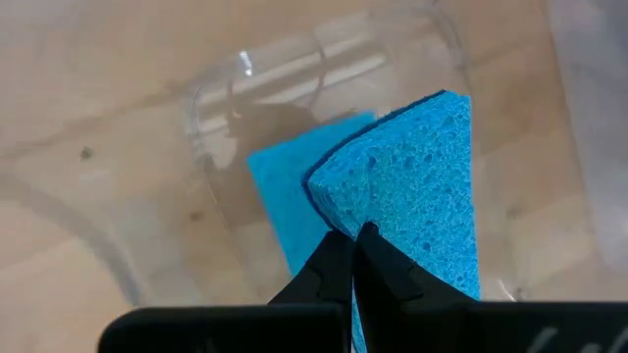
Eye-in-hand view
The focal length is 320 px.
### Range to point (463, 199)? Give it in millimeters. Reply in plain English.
Point (463, 199) appears at a camera distance of 119 millimeters.

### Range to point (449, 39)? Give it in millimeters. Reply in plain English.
Point (449, 39) appears at a camera distance of 171 millimeters.

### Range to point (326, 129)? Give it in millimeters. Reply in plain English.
Point (326, 129) appears at a camera distance of 153 millimeters.

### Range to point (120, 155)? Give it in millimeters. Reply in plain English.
Point (120, 155) appears at a camera distance of 154 millimeters.

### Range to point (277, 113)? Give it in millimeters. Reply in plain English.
Point (277, 113) appears at a camera distance of 163 millimeters.

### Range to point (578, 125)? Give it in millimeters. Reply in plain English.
Point (578, 125) appears at a camera distance of 189 millimeters.

